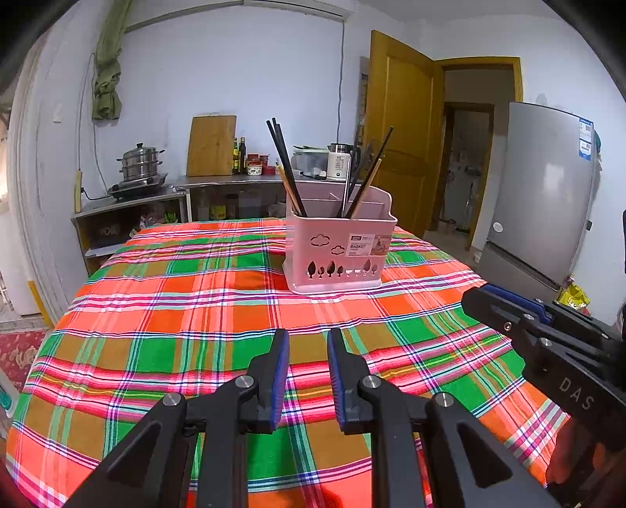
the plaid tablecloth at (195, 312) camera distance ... 0.273 m
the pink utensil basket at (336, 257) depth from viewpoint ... 0.327 m
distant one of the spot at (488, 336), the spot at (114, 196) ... the spot at (114, 196)
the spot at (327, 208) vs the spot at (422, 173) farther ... the spot at (422, 173)
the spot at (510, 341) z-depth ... 0.252 m
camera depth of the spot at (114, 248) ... 1.063 m
